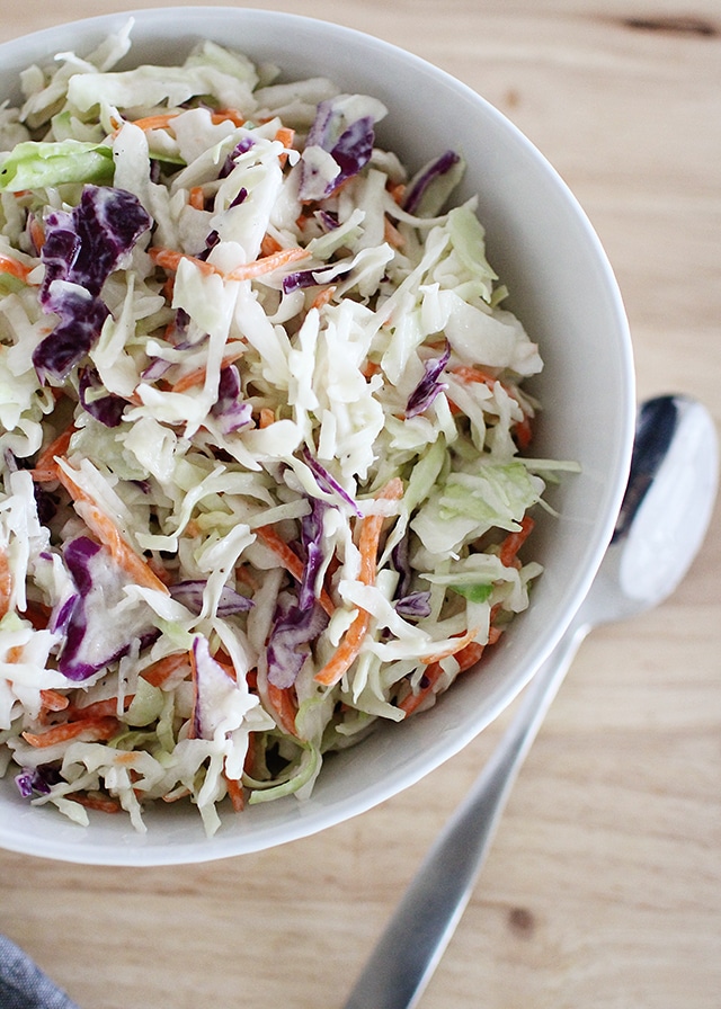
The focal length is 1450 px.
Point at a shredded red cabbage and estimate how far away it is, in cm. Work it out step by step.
Location: (82, 271)
Edges: (44, 380), (112, 188)
Span in the image = sqrt((112 - 44)^2 + (380 - 188)^2) = 204 px
True span ≈ 4.1 cm
Distance = focal length * true span / span in the image = 1450 * 4.1 / 204 = 29.1 cm
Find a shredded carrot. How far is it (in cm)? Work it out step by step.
Location: (367, 580)
Edges: (334, 684), (397, 476)
Span in the image = sqrt((397 - 334)^2 + (684 - 476)^2) = 217 px
True span ≈ 4.5 cm
Distance = focal length * true span / span in the image = 1450 * 4.5 / 217 = 30.1 cm
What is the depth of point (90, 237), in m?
0.296
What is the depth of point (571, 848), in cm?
36.3
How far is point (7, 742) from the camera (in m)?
0.310
